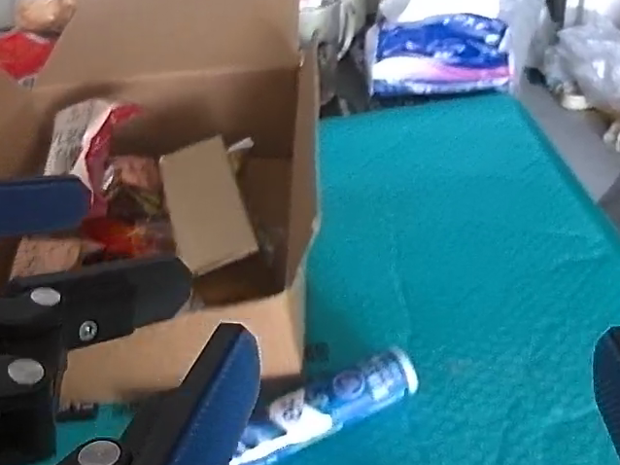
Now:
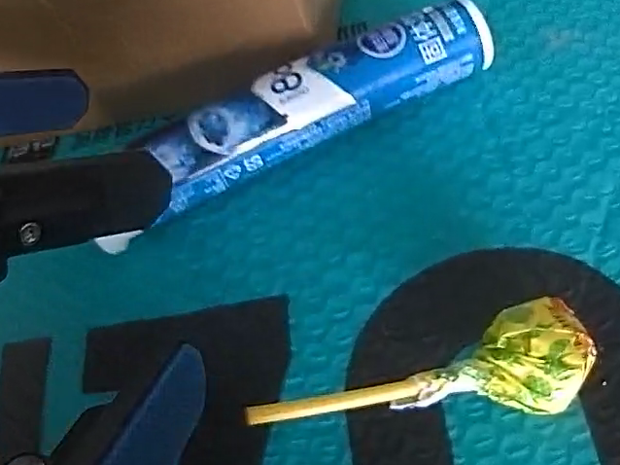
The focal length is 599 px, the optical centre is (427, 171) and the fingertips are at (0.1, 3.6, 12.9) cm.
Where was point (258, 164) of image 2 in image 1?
[274, 460]
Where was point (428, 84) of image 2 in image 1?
[376, 409]
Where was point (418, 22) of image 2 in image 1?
[371, 372]
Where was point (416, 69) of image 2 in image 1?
[370, 402]
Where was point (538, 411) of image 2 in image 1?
out of view
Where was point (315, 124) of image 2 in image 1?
[310, 437]
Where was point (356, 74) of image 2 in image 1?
[334, 407]
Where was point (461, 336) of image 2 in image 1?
out of view
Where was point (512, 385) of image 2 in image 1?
out of view
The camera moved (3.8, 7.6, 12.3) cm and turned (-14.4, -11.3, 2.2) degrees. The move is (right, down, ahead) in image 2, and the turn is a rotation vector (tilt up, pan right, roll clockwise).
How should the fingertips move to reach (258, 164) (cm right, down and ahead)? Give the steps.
In image 1: (274, 460)
Lens distortion: too large to triangulate
Depth ≈ 18.3 cm
Right of the camera = (x − centre x) × depth / focal length = (258 − 427) × 18.3 / 599 = -5.2 cm
Down from the camera = (y − centre y) × depth / focal length = (164 − 171) × 18.3 / 599 = -0.2 cm
From the fingertips = (right, down, depth) − fingertips = (-5.2, -0.2, 18.3) − (0.1, 3.6, 12.9) = (-5.3, -3.8, 5.4) cm
Between the fingers? no
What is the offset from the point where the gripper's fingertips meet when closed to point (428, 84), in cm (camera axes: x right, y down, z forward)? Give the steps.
In image 1: (376, 409)
Lens distortion: too large to triangulate
Depth ≈ 19.7 cm
Right of the camera = (x − centre x) × depth / focal length = (428 − 427) × 19.7 / 599 = 0.0 cm
Down from the camera = (y − centre y) × depth / focal length = (84 − 171) × 19.7 / 599 = -2.9 cm
From the fingertips = (right, down, depth) − fingertips = (0.0, -2.9, 19.7) − (0.1, 3.6, 12.9) = (-0.1, -6.5, 6.8) cm
Between the fingers? no
